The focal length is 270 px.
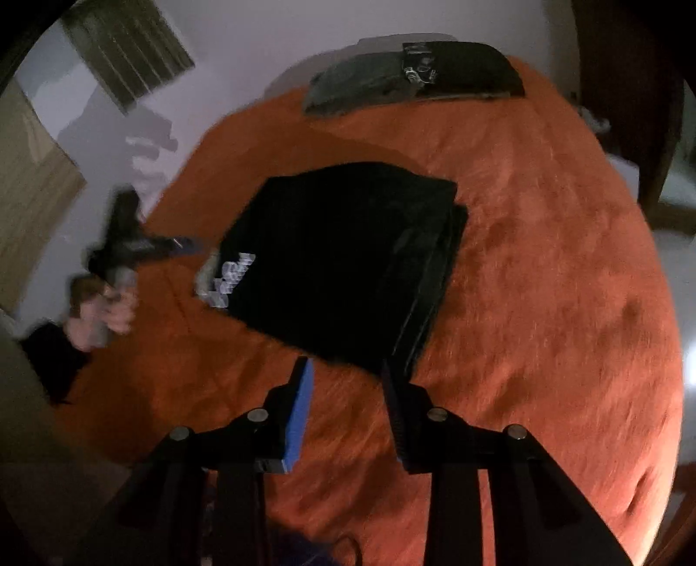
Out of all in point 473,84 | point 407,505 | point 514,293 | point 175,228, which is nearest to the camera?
point 407,505

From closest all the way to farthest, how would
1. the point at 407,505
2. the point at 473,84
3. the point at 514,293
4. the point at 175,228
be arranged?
the point at 407,505, the point at 514,293, the point at 473,84, the point at 175,228

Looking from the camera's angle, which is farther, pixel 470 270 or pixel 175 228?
pixel 175 228

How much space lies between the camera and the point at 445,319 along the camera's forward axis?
24.6 centimetres

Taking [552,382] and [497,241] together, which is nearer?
[552,382]

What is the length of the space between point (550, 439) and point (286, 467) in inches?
9.06

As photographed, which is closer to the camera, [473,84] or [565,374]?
[565,374]

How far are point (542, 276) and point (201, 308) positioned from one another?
1.524ft

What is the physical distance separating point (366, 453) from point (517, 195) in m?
0.36

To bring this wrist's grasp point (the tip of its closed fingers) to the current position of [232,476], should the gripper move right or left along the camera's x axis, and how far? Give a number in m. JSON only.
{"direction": "left", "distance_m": 0.031}

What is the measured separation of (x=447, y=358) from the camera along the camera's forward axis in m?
0.23

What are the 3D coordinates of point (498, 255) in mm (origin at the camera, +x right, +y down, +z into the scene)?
(166, -40, 260)

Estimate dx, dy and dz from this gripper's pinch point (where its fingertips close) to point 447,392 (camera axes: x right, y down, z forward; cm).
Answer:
(8.6, 5.1, 8.3)

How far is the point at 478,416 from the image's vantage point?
7.73 inches

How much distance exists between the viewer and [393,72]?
1.445ft

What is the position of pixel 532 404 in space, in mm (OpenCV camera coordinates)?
(165, 100, 181)

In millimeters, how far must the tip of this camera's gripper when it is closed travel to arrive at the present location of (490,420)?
157

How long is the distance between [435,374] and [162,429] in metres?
0.39

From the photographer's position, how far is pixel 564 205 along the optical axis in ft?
0.85

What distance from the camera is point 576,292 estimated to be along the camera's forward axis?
0.21 meters

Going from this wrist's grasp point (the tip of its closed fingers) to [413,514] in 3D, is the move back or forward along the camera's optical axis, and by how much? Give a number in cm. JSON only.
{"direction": "forward", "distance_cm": 3.6}

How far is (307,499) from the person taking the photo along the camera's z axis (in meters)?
0.20

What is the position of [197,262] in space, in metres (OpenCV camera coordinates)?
(-0.277, -0.056, 0.440)

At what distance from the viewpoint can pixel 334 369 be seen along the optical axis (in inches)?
10.25

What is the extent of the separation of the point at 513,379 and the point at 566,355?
0.204 ft

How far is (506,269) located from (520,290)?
2.8 cm

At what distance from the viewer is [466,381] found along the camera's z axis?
0.21 metres
